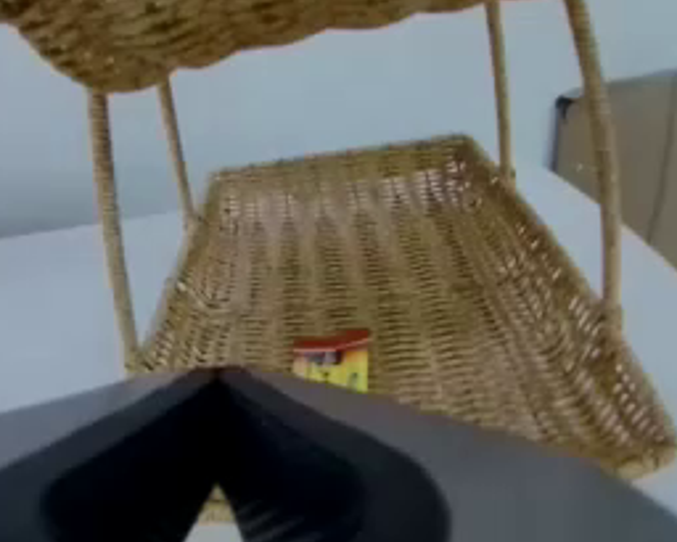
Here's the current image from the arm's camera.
Question: Ranking the spot at pixel <421, 46> and the spot at pixel <220, 35> by distance from the camera, which comes out farther? Tell me briefly.
Answer: The spot at pixel <421, 46>.

Question: Say the depth of the spot at pixel <141, 96>. Tell me briefly.
Answer: Roughly 41.7 cm from the viewpoint.

Question: camera distance: the spot at pixel <6, 189> less than the spot at pixel <511, 244>? Reply YES or NO.
Answer: NO

Question: Tell me how far it is between the spot at pixel <421, 46> and the spot at pixel <511, 244>. Tell me briefly.
Answer: Roughly 33.9 cm.

Question: What depth does the camera see the spot at pixel <207, 117> at? Tell me briefly.
Answer: Around 45.8 cm.

Question: Distance of the spot at pixel <543, 128> from the lens? Tell me briefly.
Answer: Depth: 62.2 cm.

